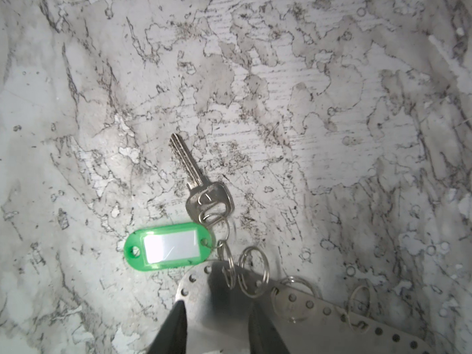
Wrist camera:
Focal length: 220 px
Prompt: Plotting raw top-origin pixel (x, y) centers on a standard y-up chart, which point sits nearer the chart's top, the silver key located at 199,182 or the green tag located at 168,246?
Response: the green tag

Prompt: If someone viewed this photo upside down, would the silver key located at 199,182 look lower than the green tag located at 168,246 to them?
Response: yes

